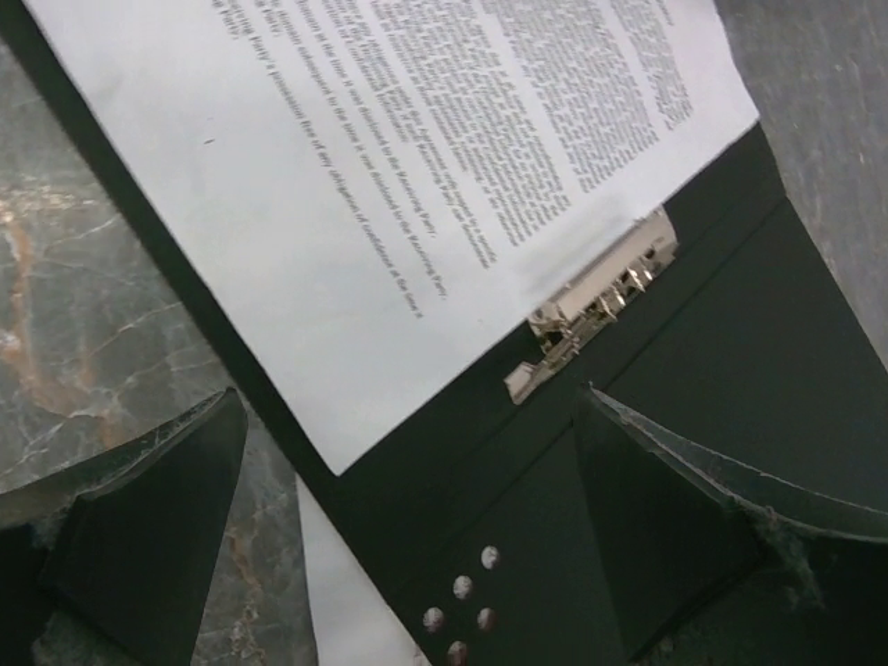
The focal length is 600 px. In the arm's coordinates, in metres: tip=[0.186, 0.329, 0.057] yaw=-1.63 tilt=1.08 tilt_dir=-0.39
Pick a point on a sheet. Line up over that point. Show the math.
Sheet: pixel (397, 156)
Where the gripper would land: (330, 401)
Error right in the picture ≈ 0.022 m
Error up in the picture ≈ 0.084 m
Picture right, in the arm's axes = (cos(yaw), sin(yaw)) = (cos(-1.63), sin(-1.63)) = (-0.059, -0.998)
Picture up, in the arm's axes = (-sin(yaw), cos(yaw)) = (0.998, -0.059)
Move = error right × picture right + error up × picture up = 0.022 × (-0.059, -0.998) + 0.084 × (0.998, -0.059) = (0.083, -0.027) m
Target = tip + move = (0.186, 0.329) + (0.083, -0.027) = (0.269, 0.302) m
Length of the move = √(0.083² + (-0.027)²) = 0.087 m
Lined up already (within 0.02 m)? 0.087 ≥ 0.02, so no
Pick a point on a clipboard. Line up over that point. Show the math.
Clipboard: pixel (737, 354)
Where the gripper would land: (330, 401)
Error right in the picture ≈ 0.215 m
Error up in the picture ≈ 0.023 m
Picture right, in the arm's axes = (cos(yaw), sin(yaw)) = (cos(-1.63), sin(-1.63)) = (-0.059, -0.998)
Picture up, in the arm's axes = (-sin(yaw), cos(yaw)) = (0.998, -0.059)
Move = error right × picture right + error up × picture up = 0.215 × (-0.059, -0.998) + 0.023 × (0.998, -0.059) = (0.010, -0.216) m
Target = tip + move = (0.186, 0.329) + (0.010, -0.216) = (0.196, 0.113) m
Length of the move = √(0.010² + (-0.216)²) = 0.216 m
Lined up already (within 0.02 m)? 0.216 ≥ 0.02, so no
